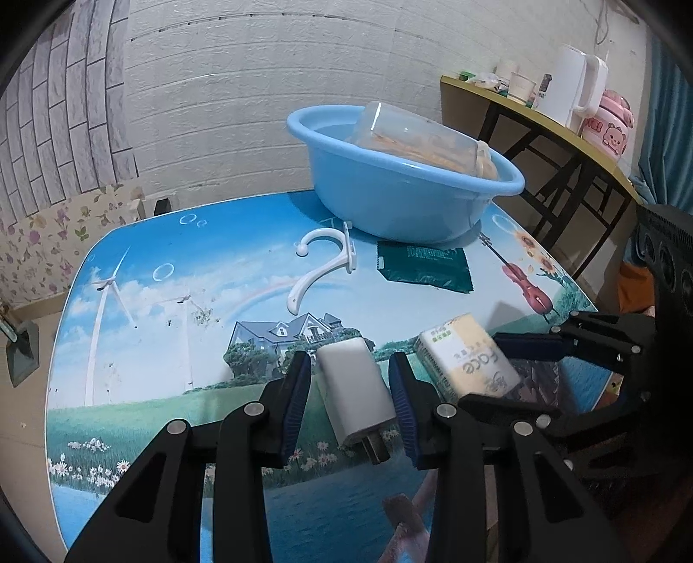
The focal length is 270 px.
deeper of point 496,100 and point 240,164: Point 240,164.
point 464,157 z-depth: 16.4 cm.
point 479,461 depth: 5.3 cm.
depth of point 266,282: 19.6 cm.
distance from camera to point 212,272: 19.5 cm.
